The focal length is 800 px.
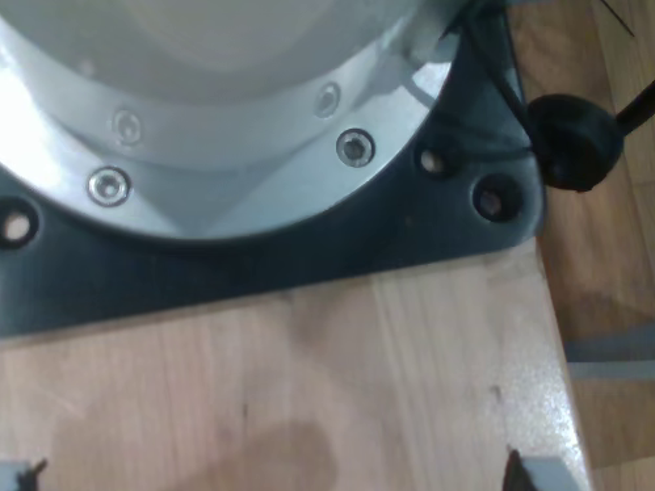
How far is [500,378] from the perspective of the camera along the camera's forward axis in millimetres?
196

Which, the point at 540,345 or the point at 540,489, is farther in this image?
the point at 540,345

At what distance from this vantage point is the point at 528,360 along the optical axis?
0.198 metres

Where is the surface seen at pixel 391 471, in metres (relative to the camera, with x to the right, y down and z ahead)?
(0.015, 0.053, 0.188)

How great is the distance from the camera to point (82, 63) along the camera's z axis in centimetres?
9.5

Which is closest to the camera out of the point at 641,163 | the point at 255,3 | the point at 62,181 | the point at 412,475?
the point at 255,3

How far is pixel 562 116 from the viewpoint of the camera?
19.9 centimetres

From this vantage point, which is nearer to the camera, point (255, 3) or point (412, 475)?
point (255, 3)

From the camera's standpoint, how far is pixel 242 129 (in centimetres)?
11.2

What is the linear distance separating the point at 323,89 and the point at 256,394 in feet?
0.322

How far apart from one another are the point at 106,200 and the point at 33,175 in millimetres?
16

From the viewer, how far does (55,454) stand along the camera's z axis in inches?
6.89

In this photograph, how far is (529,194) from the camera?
0.656ft

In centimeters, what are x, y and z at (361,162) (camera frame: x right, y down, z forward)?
(0.7, -1.8, 17.1)

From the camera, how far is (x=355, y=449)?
187 millimetres

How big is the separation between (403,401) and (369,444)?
0.043ft

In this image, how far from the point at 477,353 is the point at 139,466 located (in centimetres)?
8.4

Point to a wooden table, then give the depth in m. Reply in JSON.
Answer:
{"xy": [265, 377], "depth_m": 0.186}
